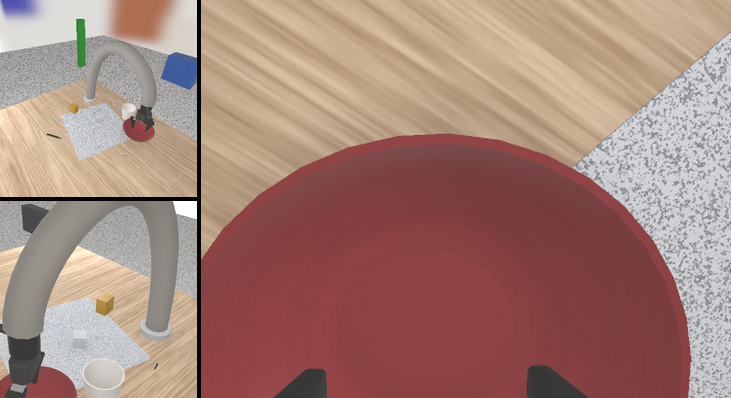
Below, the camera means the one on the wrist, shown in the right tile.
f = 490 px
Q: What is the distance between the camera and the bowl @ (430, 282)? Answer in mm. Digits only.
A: 193
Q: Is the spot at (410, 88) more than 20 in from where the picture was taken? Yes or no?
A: no
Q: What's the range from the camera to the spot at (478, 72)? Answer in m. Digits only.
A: 0.184
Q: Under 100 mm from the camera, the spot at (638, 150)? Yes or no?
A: no
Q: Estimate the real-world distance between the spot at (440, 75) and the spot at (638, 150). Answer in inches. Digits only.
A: 3.3
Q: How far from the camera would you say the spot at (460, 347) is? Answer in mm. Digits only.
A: 201
